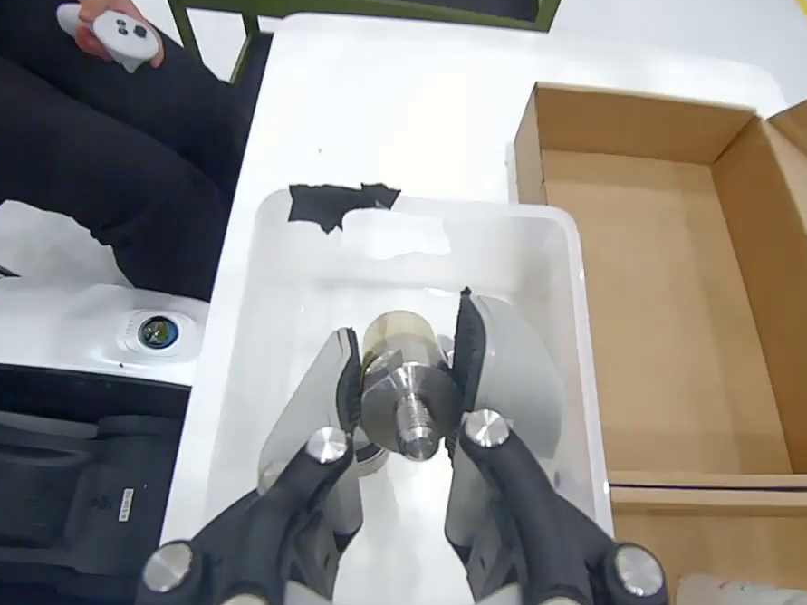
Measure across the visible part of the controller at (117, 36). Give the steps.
Real size ≈ 11.9 cm
Endpoints: (64, 3), (152, 57)
Size in the image = √((152 - 64)² + (57 - 3)²) = 103 px
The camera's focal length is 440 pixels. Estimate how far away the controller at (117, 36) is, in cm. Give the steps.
Depth = focal length · real size / size in the image = 440 · 11.9 / 103 = 50.8 cm
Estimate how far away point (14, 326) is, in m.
0.538
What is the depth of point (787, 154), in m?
0.365
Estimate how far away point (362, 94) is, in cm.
43.1
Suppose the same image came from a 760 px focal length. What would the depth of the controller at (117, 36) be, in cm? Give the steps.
Depth = focal length · real size / size in the image = 760 · 11.9 / 103 = 87.8 cm
